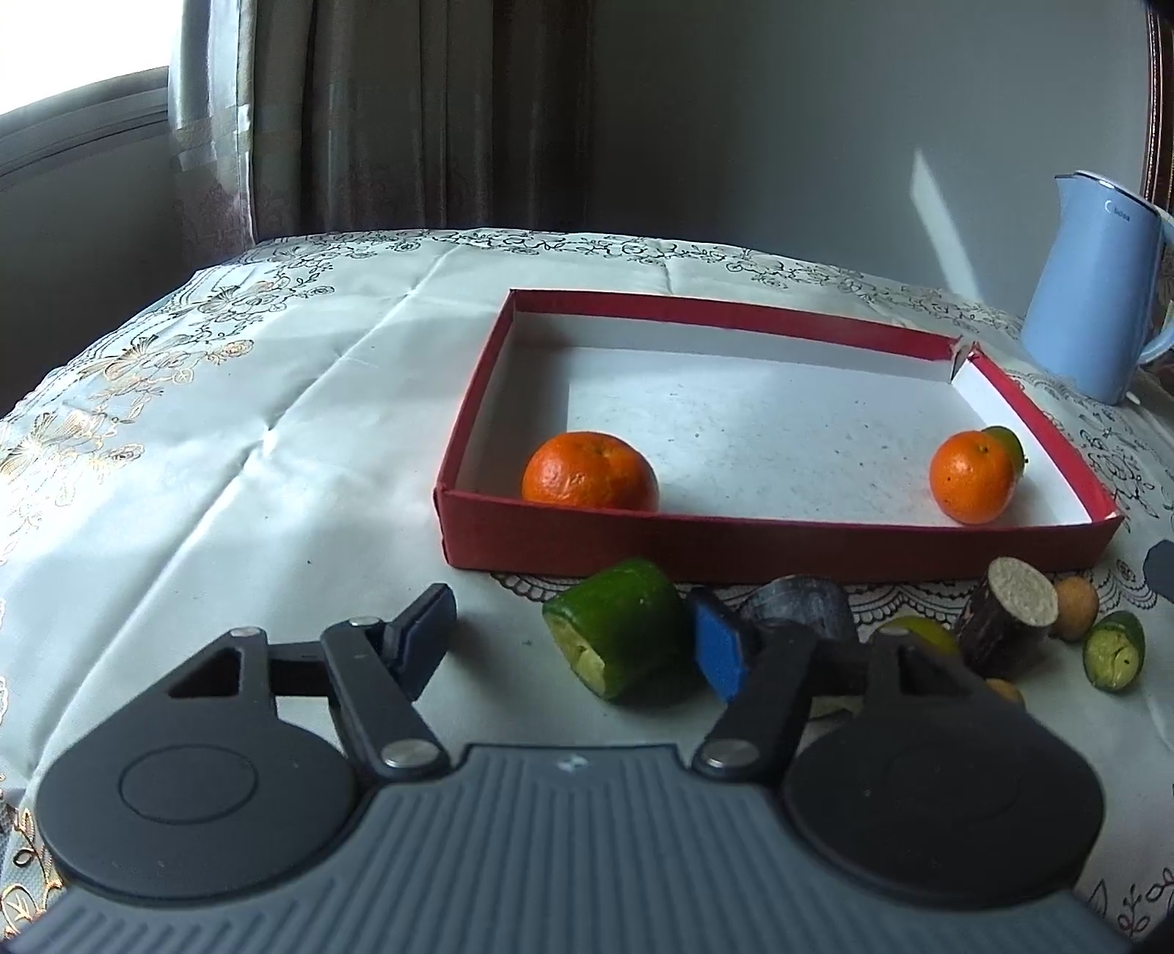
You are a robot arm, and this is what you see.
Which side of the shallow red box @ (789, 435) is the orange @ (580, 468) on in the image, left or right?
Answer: left
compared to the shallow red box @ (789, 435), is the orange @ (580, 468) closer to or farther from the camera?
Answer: closer
